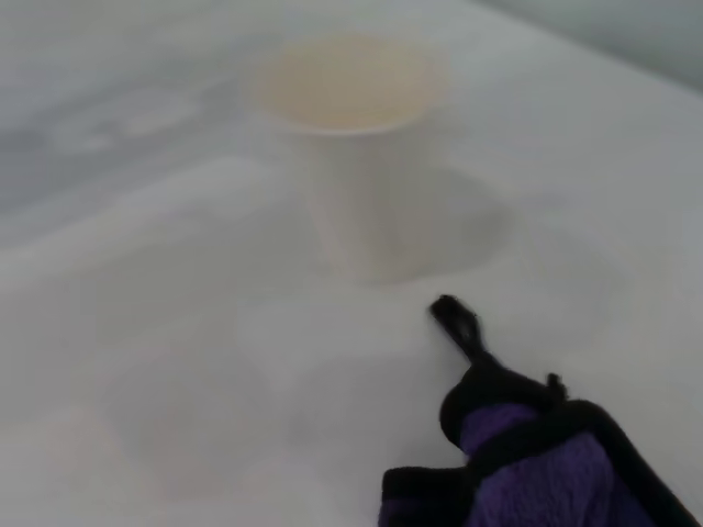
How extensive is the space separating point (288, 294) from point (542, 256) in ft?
0.387

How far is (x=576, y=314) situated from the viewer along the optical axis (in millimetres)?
282

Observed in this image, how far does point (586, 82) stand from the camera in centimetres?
41.7

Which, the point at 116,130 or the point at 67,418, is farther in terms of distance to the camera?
the point at 116,130

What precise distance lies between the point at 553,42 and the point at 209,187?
261mm

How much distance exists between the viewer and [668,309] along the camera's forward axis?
28.2 centimetres

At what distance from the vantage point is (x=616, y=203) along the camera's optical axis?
1.091ft

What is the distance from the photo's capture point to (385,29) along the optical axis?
48.8 centimetres

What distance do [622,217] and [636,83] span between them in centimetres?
13.4

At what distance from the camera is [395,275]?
12.00 inches

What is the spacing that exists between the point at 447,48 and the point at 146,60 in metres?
0.210

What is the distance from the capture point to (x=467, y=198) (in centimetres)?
34.2

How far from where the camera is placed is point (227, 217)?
1.122ft

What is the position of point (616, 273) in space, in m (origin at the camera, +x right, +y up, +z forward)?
(0.115, -0.004, 0.298)

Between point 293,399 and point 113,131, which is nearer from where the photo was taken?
point 293,399

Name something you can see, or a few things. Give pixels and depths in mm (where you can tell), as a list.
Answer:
- strap (456, 321): 275 mm
- rag (537, 473)

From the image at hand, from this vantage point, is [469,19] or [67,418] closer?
[67,418]

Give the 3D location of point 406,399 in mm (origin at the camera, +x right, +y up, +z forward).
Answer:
(18, -52, 257)
